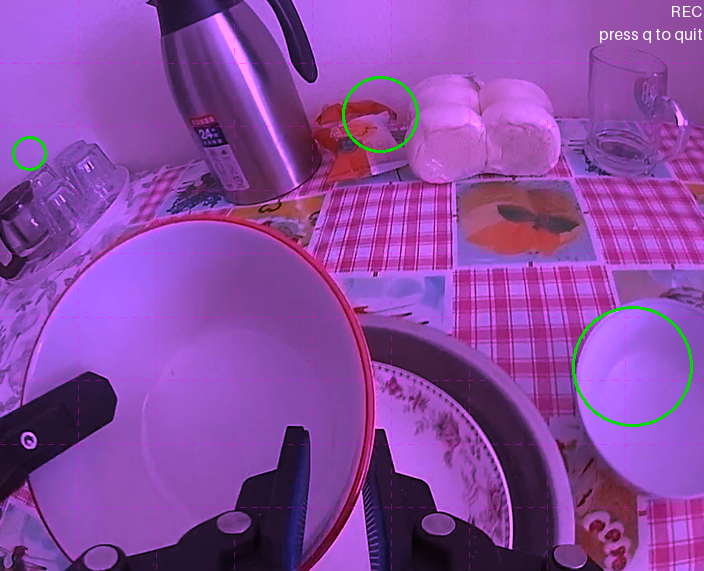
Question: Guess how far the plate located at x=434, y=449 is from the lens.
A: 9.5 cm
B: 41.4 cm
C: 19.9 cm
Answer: C: 19.9 cm

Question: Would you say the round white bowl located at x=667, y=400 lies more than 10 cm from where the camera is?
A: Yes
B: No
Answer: A: Yes

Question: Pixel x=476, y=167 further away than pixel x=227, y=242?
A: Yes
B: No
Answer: A: Yes

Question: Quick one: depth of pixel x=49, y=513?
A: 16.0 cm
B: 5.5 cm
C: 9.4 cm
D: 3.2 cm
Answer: C: 9.4 cm

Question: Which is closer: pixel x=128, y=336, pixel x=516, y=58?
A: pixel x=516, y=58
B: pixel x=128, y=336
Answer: B: pixel x=128, y=336

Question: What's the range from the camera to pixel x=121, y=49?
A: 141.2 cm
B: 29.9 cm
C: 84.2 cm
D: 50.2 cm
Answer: D: 50.2 cm

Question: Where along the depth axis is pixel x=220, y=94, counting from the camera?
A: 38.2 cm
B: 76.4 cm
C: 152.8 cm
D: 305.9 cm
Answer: A: 38.2 cm

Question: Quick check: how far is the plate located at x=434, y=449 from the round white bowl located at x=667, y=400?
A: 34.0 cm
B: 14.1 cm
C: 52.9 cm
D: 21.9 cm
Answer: B: 14.1 cm

